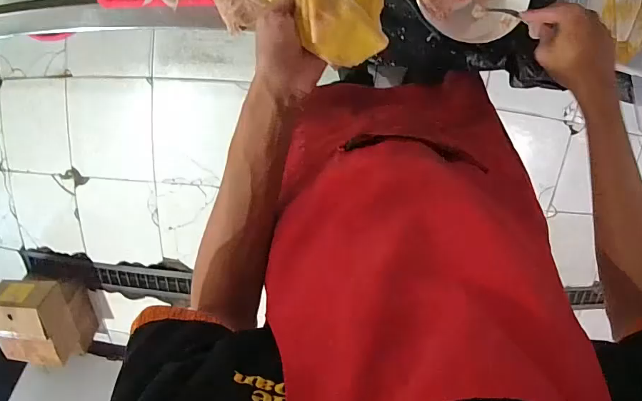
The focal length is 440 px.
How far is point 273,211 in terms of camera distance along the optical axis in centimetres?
44.6

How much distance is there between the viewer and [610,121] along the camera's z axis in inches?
14.51

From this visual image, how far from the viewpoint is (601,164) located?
0.381 m

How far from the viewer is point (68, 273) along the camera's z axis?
177.0 cm

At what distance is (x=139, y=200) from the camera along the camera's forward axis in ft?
5.463

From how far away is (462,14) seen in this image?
58.7cm

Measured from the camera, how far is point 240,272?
17.29 inches

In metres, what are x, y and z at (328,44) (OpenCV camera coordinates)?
(0.002, -0.144, 0.396)

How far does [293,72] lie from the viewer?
0.407m

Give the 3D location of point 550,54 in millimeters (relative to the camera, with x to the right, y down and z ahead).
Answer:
(235, -158, 400)

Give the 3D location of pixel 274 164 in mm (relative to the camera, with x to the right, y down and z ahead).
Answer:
(-46, -35, 437)

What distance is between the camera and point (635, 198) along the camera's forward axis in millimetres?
369

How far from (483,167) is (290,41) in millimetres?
238

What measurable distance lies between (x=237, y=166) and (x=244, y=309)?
14.4 centimetres
